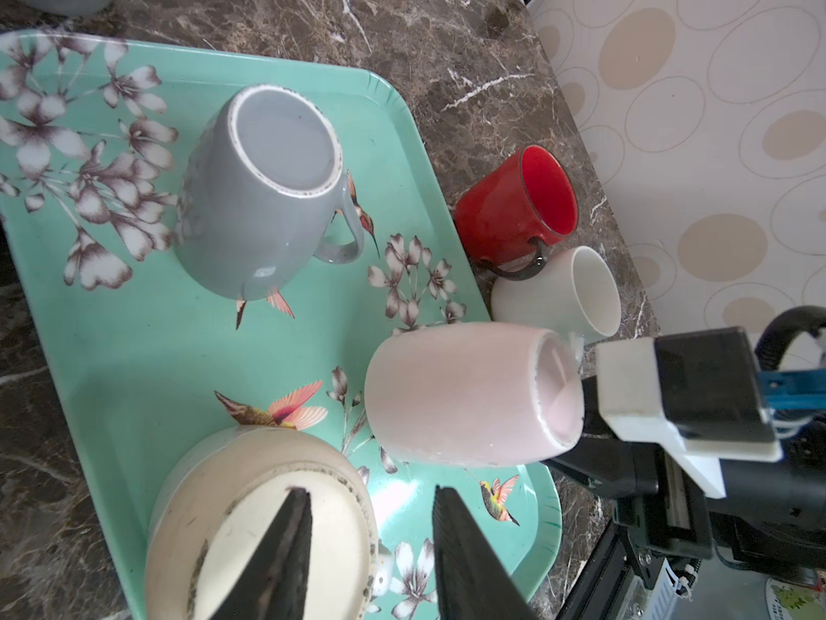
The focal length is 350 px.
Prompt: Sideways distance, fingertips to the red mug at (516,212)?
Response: right 12.6 cm

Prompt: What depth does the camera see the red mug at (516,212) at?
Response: 30.4 cm

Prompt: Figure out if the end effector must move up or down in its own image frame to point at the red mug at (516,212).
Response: up

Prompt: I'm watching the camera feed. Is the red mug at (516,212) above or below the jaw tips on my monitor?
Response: above

